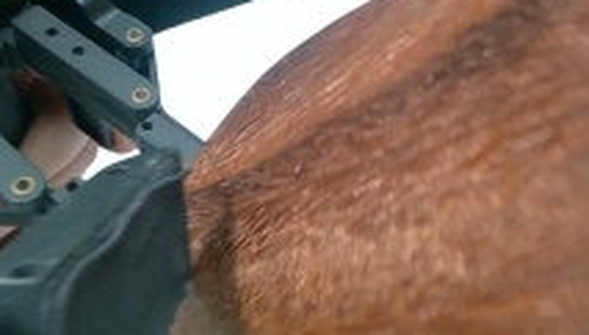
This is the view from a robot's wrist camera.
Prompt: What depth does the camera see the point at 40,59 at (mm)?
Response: 186

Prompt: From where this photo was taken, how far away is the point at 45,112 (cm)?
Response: 22.0

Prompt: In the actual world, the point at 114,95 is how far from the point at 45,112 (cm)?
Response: 5.8

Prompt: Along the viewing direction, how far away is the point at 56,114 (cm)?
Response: 22.1

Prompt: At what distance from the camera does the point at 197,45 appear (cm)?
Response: 45.7

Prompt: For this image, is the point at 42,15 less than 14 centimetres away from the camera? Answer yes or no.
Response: No.

